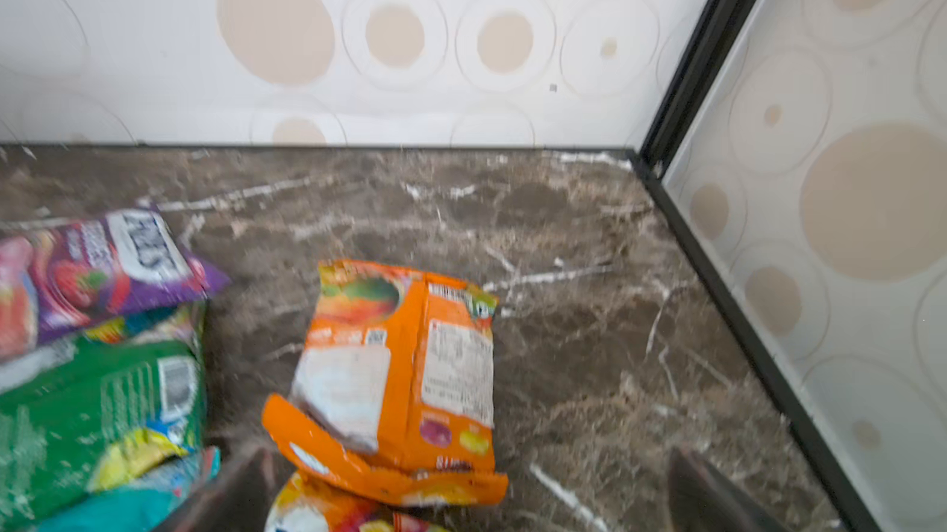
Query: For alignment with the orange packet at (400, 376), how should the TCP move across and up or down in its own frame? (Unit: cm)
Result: Left by 3.4 cm and down by 7.7 cm
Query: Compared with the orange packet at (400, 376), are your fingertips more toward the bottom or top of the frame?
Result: Bottom
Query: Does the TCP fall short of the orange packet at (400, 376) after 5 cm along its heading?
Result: Yes
